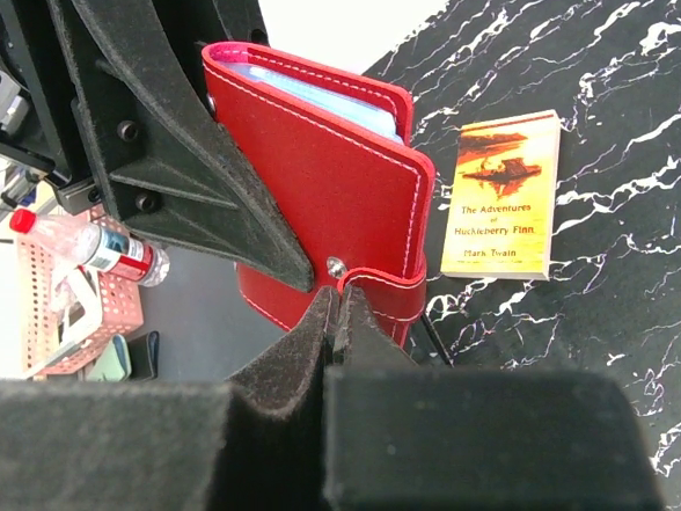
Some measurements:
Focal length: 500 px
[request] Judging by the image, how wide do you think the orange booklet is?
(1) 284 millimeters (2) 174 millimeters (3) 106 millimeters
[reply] 3
